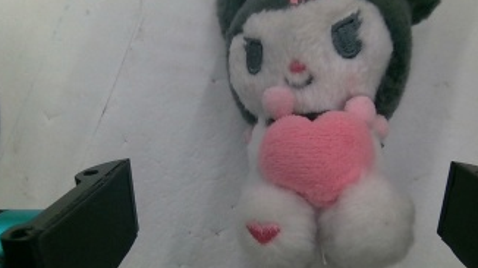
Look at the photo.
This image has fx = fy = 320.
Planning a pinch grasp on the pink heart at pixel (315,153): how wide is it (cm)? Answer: Probably around 2.6 cm.
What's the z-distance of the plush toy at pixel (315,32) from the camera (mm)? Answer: About 87 mm.
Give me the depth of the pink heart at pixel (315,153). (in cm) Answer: Maybe 7.8 cm.
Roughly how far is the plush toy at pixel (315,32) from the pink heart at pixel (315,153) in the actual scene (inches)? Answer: It comes to 1.4 in.
